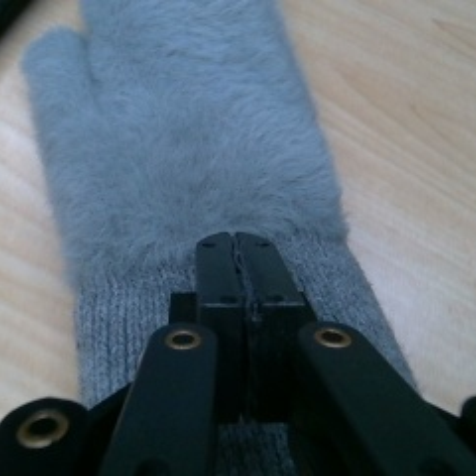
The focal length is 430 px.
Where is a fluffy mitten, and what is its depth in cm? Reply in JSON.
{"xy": [183, 127], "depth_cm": 15.7}
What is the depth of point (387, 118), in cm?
17.2
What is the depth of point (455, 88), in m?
0.180
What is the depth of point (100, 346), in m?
0.104
